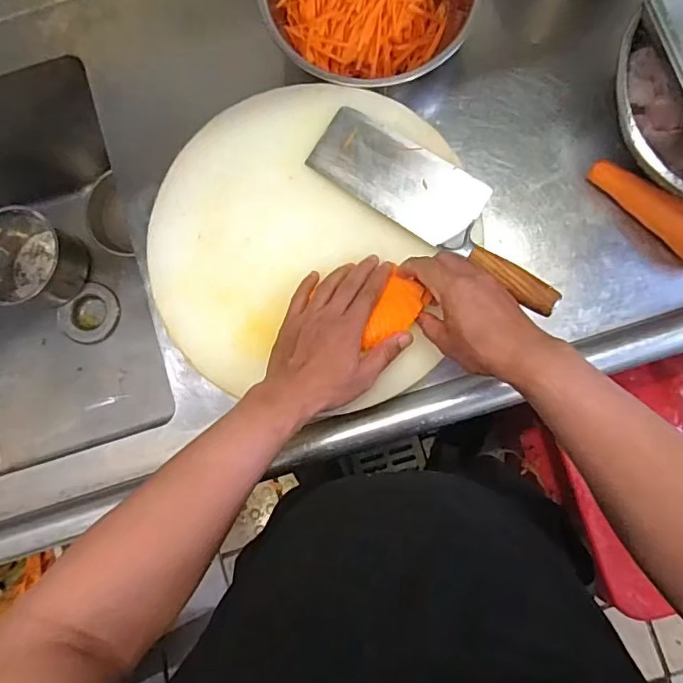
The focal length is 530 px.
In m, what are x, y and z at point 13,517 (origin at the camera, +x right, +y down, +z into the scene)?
(-0.375, 0.199, 0.624)

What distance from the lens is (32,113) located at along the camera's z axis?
861mm

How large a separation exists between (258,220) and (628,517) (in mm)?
438

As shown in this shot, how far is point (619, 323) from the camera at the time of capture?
2.000ft

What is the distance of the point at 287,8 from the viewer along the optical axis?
60.1cm

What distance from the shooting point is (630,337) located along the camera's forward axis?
590mm

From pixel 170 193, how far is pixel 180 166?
3.2 cm

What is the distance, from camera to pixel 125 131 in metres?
0.682

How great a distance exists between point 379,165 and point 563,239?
24.5 cm

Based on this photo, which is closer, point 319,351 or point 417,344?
point 319,351

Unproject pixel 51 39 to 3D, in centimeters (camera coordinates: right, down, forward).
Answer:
(-38.2, -39.9, 68.1)

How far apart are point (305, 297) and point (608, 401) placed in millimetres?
297

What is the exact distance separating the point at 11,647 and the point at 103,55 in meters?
0.643

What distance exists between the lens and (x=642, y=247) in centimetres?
60.9

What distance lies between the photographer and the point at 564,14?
0.723 m

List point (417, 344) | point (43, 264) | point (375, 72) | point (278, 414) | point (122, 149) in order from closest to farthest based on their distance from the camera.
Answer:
point (278, 414)
point (417, 344)
point (375, 72)
point (122, 149)
point (43, 264)

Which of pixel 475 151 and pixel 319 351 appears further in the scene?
pixel 475 151

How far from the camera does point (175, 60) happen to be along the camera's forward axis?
2.255ft

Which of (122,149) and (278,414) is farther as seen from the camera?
(122,149)

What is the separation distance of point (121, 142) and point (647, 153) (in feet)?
2.042

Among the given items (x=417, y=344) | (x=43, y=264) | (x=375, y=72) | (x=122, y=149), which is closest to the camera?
(x=417, y=344)

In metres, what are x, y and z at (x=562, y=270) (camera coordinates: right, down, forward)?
(0.265, -0.087, 0.621)

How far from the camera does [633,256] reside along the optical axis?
61.1cm
